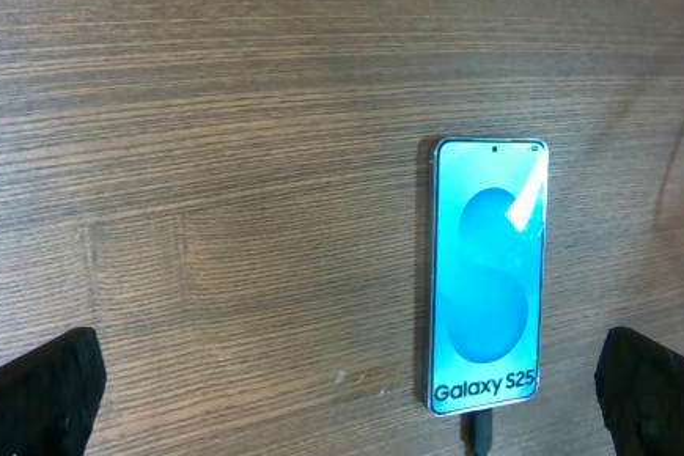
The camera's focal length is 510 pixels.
the phone @ [488, 206] depth value (cm): 26.8
